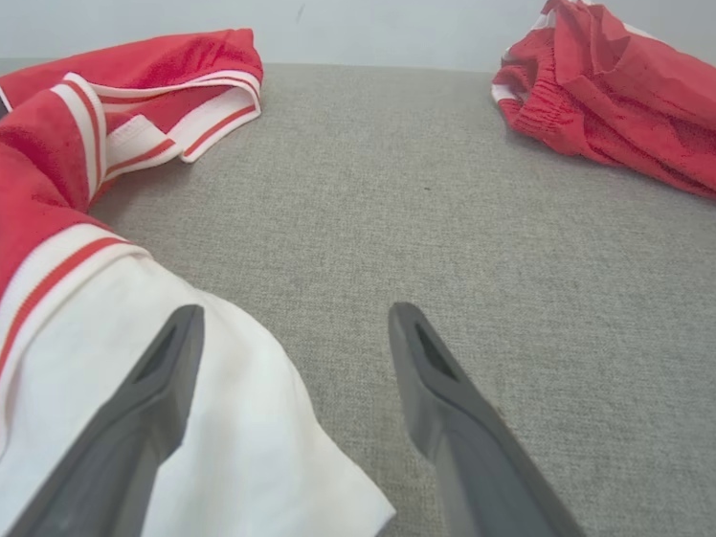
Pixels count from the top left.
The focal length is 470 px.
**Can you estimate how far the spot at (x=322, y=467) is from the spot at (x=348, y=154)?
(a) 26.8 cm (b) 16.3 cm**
(b)

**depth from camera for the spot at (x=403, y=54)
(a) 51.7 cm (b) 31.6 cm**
(a)

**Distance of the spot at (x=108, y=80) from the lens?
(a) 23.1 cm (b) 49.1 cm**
(a)

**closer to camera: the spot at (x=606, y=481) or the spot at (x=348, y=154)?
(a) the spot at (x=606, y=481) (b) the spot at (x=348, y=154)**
(a)

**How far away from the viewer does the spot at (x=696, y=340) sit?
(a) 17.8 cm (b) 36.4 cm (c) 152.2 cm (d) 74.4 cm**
(a)

